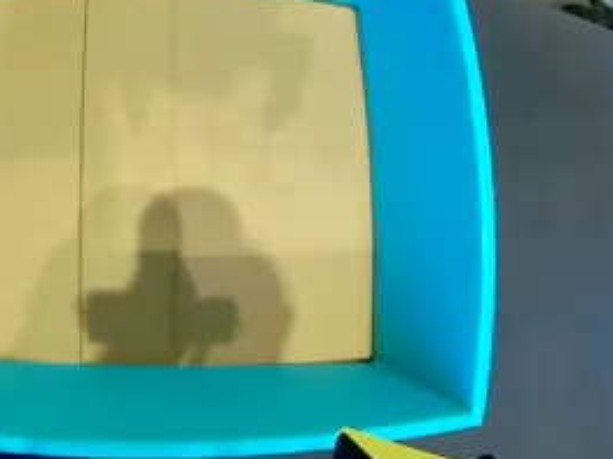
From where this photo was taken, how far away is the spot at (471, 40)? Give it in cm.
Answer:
25.0
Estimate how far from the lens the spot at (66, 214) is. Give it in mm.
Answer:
306
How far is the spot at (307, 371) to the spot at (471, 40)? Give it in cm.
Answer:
23.2
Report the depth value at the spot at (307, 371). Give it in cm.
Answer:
33.0
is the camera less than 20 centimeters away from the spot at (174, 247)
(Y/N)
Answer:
N
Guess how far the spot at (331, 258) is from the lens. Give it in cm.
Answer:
36.0
